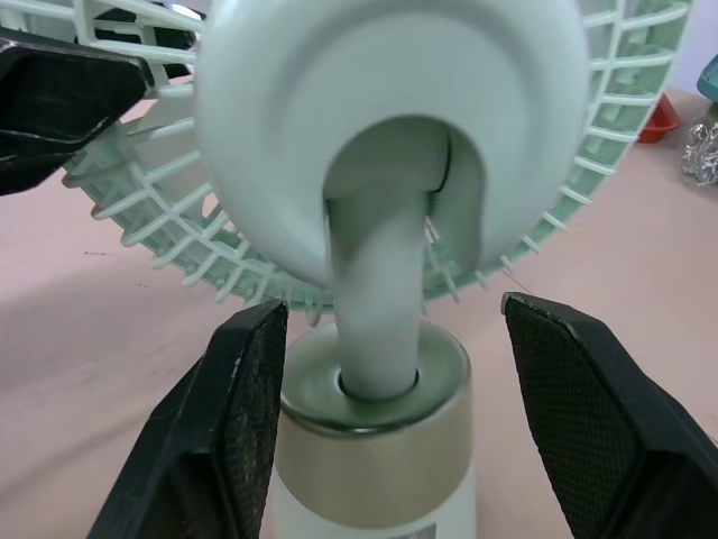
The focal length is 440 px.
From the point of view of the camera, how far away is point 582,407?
6.8 cm

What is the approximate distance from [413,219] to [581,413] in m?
0.041

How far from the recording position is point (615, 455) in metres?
0.061

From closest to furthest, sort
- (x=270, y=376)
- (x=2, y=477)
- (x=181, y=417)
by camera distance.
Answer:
(x=181, y=417) < (x=270, y=376) < (x=2, y=477)

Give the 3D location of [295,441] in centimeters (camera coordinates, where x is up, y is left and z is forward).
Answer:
(-4.0, 1.5, 10.2)

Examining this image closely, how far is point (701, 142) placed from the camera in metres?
0.370

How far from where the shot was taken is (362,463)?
9.7 cm

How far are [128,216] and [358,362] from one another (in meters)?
0.060

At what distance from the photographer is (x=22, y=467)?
200 millimetres

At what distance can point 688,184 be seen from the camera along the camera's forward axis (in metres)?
0.339

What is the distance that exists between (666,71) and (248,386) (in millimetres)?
104

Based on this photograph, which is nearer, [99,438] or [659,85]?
[659,85]

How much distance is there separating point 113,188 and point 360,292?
5.6 centimetres

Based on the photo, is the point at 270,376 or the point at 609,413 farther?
the point at 270,376

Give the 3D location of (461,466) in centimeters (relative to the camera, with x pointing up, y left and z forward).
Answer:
(-5.1, -2.7, 11.2)

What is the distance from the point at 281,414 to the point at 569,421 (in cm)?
6.3

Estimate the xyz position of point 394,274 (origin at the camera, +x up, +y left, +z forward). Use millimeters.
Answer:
(-1, -6, 79)

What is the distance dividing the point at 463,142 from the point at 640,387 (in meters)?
0.044

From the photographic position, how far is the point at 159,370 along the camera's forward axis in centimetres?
23.6

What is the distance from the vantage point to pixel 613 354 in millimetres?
68

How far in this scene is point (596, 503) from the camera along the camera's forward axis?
0.065 meters

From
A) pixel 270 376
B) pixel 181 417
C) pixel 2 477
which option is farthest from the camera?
pixel 2 477
